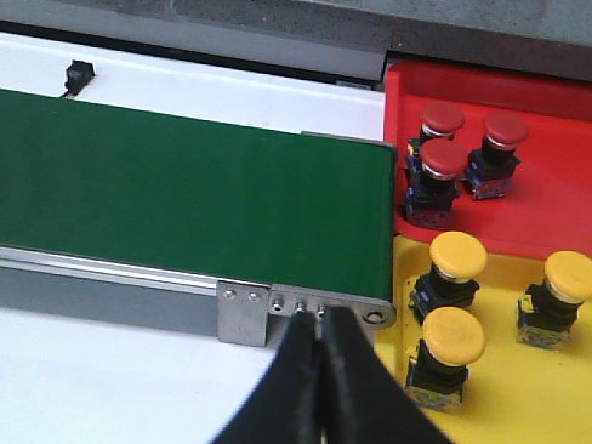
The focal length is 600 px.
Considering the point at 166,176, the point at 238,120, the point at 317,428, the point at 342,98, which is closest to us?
the point at 317,428

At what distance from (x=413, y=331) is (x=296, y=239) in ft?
0.38

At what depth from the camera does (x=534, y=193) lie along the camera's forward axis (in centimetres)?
54.3

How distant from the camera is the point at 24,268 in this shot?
39.1 centimetres

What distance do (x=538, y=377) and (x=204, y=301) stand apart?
0.798 ft

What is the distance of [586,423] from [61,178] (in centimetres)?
39.1

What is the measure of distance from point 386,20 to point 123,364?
387mm

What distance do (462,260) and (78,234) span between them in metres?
0.25

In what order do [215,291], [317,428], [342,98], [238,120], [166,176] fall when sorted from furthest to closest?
[342,98] > [238,120] > [166,176] > [215,291] > [317,428]

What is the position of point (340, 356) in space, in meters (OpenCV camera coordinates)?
(0.007, 0.021, 0.093)

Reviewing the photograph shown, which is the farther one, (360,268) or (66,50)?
(66,50)

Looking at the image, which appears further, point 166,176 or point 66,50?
point 66,50

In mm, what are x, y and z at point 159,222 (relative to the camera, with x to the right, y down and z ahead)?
(-91, 0, 403)

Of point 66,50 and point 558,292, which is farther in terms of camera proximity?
point 66,50

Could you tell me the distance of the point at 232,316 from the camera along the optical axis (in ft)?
1.31

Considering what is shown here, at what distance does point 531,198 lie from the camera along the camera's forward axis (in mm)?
538

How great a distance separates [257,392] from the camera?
8.5cm

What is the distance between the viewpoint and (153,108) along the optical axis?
591 millimetres

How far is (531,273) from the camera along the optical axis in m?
0.46

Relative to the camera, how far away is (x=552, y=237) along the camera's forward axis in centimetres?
50.7

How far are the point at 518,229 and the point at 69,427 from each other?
1.225 feet

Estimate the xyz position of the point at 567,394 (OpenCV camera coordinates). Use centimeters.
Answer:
(18.6, 11.8, 41.2)

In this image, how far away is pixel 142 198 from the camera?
0.41 m
